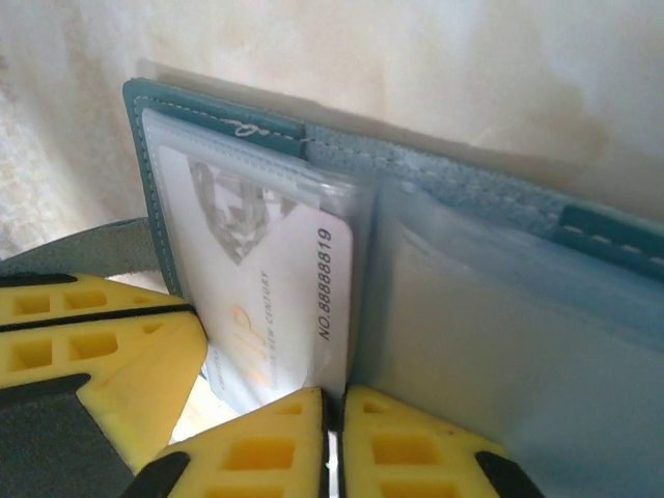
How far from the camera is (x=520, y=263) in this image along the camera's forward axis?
5.5 cm

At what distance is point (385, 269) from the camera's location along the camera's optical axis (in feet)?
0.233

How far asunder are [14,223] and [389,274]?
285 millimetres

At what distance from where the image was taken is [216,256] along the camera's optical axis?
9.5cm

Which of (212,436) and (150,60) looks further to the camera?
(150,60)

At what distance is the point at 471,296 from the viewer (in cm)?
6.2

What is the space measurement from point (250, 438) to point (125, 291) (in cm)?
6.9

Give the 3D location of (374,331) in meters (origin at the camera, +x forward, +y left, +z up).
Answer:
(0.080, -0.008, -0.015)

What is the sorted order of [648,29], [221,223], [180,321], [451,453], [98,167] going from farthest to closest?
[98,167], [180,321], [221,223], [451,453], [648,29]

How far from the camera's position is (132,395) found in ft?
0.302

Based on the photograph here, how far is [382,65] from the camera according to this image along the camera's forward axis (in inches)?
2.39

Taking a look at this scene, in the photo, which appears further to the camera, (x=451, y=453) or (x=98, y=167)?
(x=98, y=167)

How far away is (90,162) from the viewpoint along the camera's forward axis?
0.143m

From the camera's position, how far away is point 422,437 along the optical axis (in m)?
0.069

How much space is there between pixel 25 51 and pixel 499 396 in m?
0.178

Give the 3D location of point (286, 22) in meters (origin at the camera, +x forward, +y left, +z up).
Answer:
(0.068, 0.008, 0.039)

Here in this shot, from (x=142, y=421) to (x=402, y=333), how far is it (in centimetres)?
6.6
